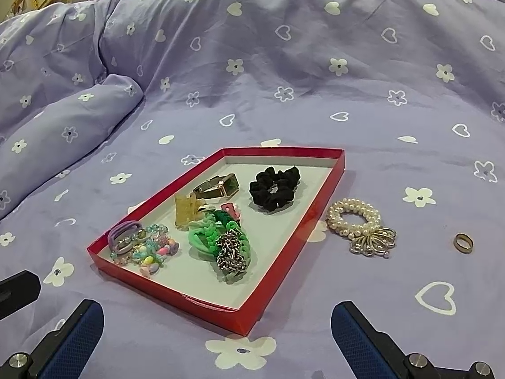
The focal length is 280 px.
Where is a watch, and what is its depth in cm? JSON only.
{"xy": [220, 187], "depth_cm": 35.0}
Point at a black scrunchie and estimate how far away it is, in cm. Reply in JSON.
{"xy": [270, 201], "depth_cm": 29.7}
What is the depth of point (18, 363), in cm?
6.1
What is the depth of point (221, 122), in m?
0.566
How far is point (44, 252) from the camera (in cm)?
33.8
